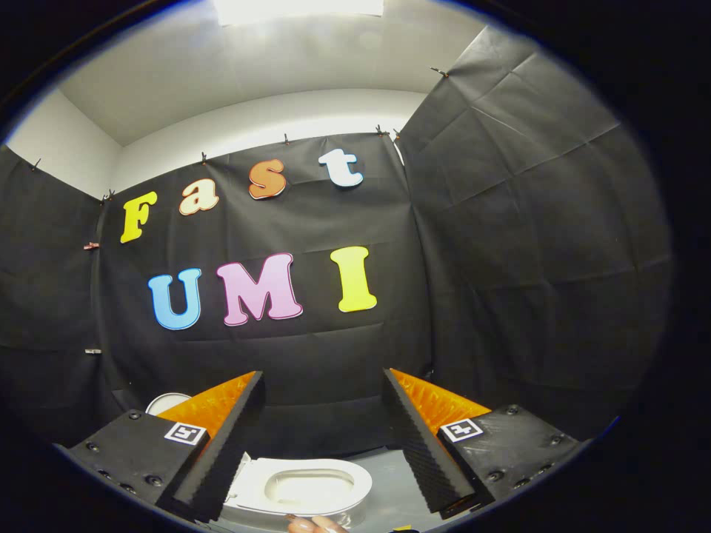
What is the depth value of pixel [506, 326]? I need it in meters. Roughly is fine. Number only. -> 0.65
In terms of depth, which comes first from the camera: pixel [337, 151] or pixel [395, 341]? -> pixel [395, 341]
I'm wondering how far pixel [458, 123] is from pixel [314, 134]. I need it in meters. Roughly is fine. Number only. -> 0.92
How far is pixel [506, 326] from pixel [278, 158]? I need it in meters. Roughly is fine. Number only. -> 1.38
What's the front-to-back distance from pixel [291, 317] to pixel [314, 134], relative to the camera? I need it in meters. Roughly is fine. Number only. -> 0.29
